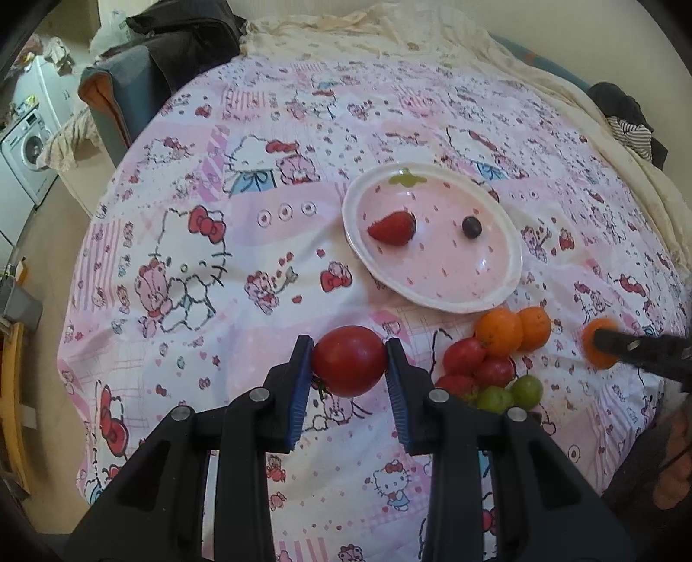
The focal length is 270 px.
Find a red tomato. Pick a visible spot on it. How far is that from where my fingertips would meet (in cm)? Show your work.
Where the fingertips would meet: at (347, 347), depth: about 13.1 cm
Red tomato: at (349, 358), depth: about 10.5 cm
Forward = object depth - fingertip depth = 10.5 - 13.1 = -2.6 cm
Right of the fingertips: about 0.1 cm
Down from the fingertips: about -0.2 cm
Distance = sqrt(forward^2 + right^2 + down^2) = sqrt((-2.6)^2 + 0.1^2 + (-0.2)^2) = 2.6 cm
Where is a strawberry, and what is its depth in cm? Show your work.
Position in the image: (395, 229)
Edges: (377, 240), (415, 219)
Span in the image = sqrt((415 - 377)^2 + (240 - 219)^2) = 43 px
Real span: about 4.2 cm
Depth = focal length * real span / span in the image = 270 * 4.2 / 43 = 26.4 cm
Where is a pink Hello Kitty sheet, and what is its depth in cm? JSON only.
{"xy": [215, 254], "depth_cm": 22.1}
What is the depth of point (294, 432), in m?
0.07
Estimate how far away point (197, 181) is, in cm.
24.9
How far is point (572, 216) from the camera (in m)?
0.28
